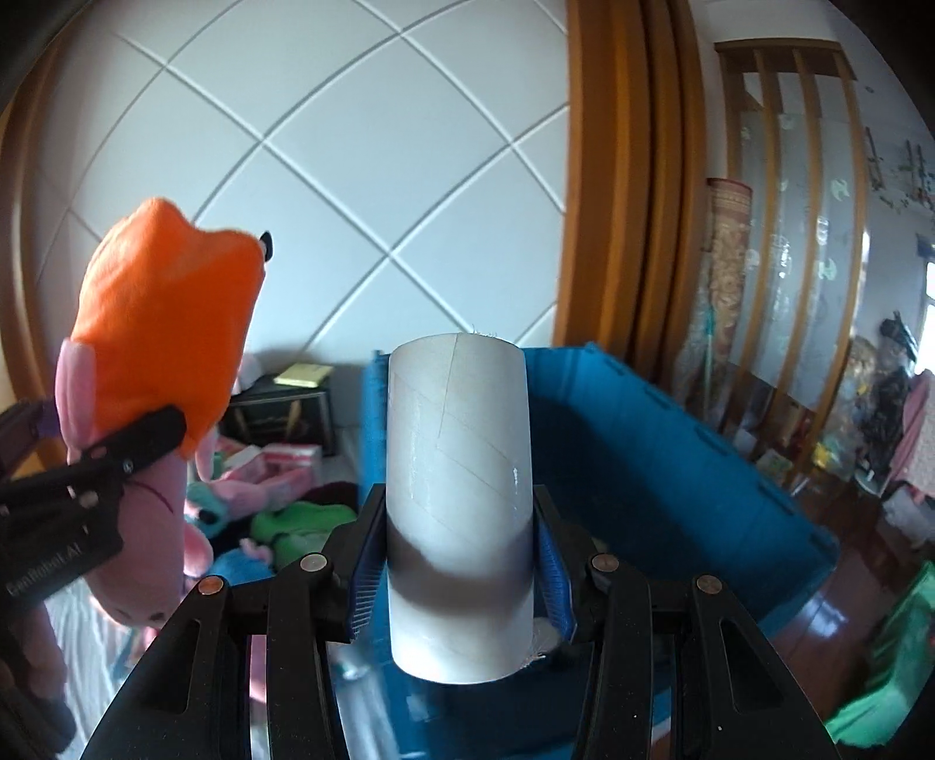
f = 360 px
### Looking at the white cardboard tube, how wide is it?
around 1.6 in

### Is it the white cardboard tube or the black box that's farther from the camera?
the black box

